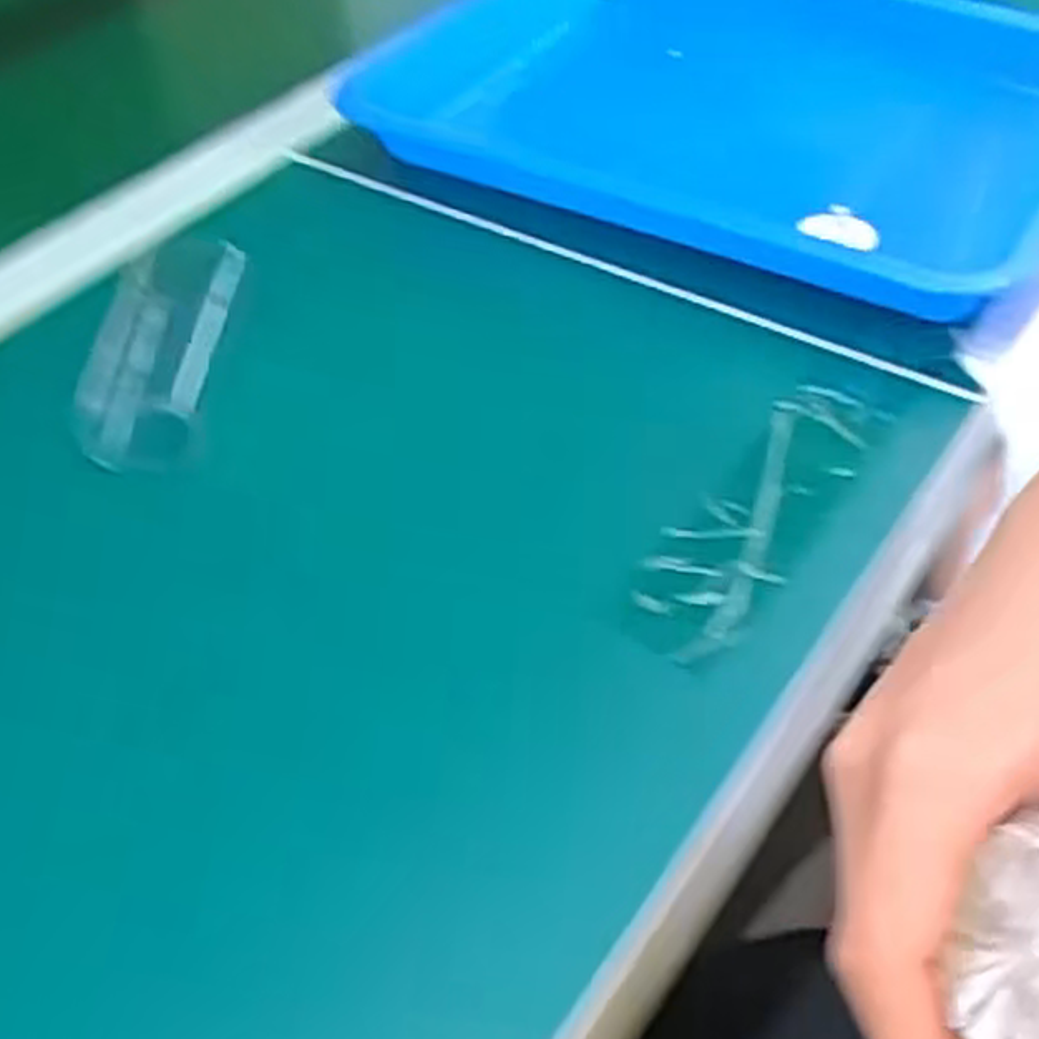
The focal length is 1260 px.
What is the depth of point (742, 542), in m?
0.433
